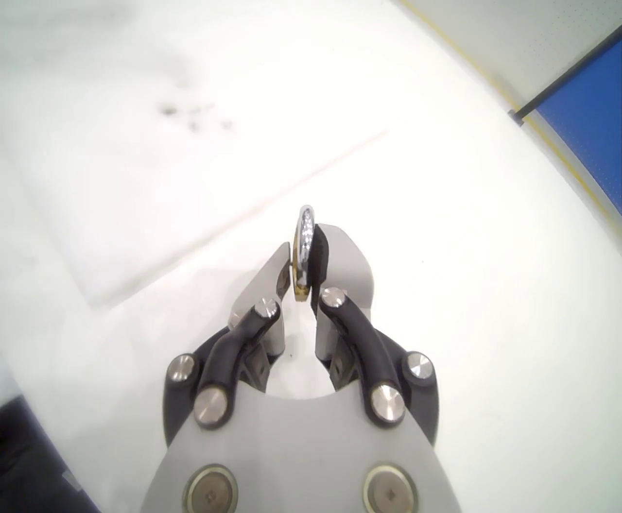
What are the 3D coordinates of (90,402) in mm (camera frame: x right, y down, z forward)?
(-123, 88, 121)

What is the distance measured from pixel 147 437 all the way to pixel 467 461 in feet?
0.733

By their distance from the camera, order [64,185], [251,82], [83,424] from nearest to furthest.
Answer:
[83,424] → [64,185] → [251,82]

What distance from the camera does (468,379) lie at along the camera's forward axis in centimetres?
18.5

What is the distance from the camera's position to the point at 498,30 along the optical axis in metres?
1.376

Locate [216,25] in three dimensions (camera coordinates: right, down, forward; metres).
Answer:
(-0.100, -0.244, 0.242)

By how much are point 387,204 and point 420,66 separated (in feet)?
0.812

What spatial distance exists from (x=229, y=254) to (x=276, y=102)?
16.0 centimetres

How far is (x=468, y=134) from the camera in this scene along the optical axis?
290 mm

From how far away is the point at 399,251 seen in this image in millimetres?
207

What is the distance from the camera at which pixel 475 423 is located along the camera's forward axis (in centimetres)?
17.4

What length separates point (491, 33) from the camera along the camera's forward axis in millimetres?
1416

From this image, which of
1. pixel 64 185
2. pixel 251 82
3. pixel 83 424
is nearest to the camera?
pixel 83 424

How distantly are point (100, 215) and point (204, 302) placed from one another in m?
0.093

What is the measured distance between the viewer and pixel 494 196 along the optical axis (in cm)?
26.5

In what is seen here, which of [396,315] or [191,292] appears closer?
[191,292]

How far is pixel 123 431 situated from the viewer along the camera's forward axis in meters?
0.121

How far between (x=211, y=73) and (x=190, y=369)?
0.261m

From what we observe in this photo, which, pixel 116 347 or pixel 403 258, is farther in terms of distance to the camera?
pixel 403 258

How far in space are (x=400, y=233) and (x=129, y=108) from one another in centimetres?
25.6

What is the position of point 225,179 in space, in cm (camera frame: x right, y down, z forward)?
(-6.7, -5.4, 18.7)

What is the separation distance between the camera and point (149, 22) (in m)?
0.222
